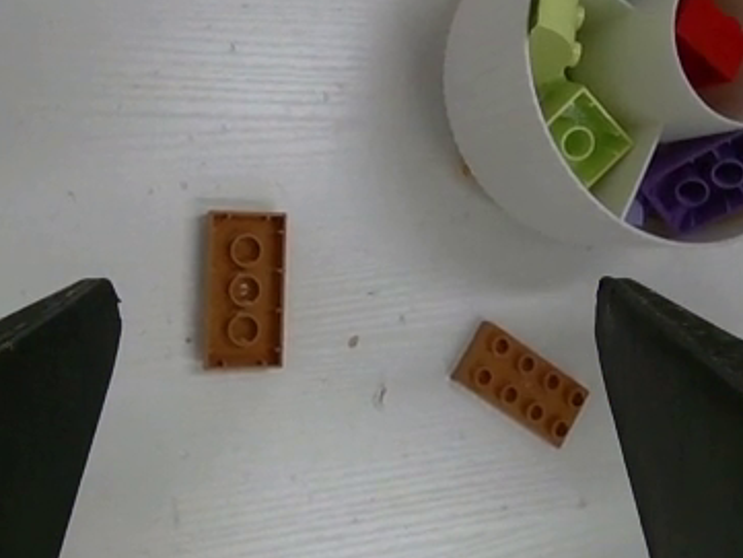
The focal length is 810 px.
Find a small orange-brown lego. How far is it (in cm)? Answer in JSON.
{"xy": [503, 371], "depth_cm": 36.8}
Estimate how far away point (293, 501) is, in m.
0.339
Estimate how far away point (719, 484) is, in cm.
9.6
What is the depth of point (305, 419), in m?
0.343
